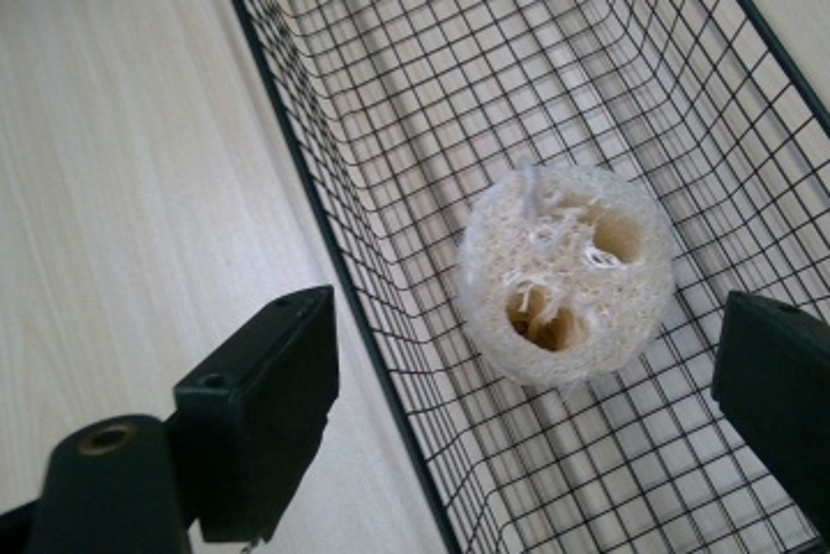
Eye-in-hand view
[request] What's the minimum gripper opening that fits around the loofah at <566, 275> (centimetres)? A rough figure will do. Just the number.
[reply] 6
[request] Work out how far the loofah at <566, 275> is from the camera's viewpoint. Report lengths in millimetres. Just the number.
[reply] 138
